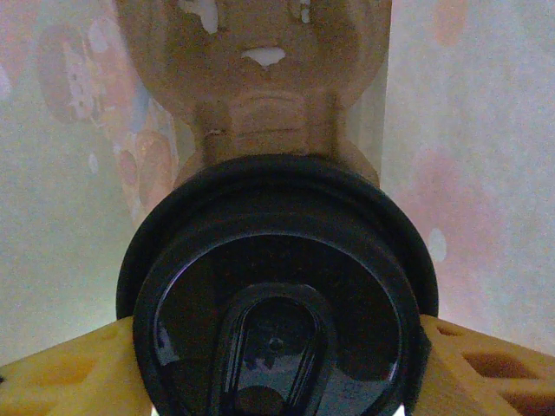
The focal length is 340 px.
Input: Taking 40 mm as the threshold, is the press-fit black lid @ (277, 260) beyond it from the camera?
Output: Yep
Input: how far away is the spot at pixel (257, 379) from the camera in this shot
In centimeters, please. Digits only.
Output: 8.2
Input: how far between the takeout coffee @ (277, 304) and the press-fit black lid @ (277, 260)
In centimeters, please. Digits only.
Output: 1.1
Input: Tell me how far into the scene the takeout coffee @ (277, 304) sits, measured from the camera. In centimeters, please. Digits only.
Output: 7.7
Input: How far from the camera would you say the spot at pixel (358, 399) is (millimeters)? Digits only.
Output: 83
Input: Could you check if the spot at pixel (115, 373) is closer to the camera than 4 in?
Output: Yep
